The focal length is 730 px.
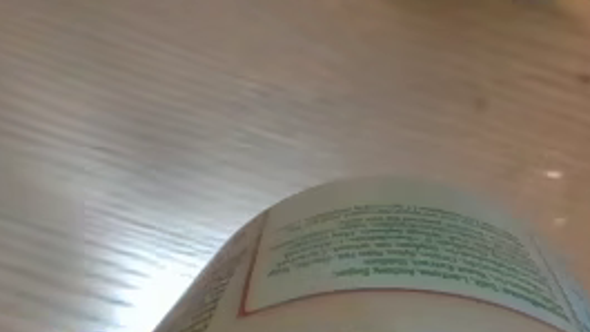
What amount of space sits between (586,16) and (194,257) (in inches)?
6.37

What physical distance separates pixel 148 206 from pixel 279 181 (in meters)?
0.046

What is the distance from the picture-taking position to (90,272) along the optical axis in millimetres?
267

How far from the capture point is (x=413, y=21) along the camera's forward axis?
0.241m

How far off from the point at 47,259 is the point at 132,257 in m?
0.029

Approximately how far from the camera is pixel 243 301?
76 millimetres

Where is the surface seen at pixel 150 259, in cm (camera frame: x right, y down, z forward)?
(-5.0, 3.3, 26.5)

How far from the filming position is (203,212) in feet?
0.854

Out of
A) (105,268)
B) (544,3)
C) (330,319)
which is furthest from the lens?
(105,268)

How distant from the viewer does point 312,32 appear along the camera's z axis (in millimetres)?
243

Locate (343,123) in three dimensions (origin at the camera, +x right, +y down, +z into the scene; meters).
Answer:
(0.017, -0.015, 0.251)

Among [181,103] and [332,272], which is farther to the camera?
[181,103]

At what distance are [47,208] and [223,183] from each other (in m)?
0.061

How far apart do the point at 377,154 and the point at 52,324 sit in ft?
0.430

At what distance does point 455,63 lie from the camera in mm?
245

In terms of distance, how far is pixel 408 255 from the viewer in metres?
0.080

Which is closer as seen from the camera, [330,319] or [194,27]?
[330,319]

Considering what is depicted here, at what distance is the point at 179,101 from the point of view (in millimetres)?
250

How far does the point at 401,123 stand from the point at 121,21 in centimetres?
10.0

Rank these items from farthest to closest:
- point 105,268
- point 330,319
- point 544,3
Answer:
point 105,268
point 544,3
point 330,319

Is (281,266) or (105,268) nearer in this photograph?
(281,266)

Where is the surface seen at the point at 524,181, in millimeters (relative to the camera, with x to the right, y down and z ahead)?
(83, 6, 256)

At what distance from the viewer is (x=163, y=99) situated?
0.820ft
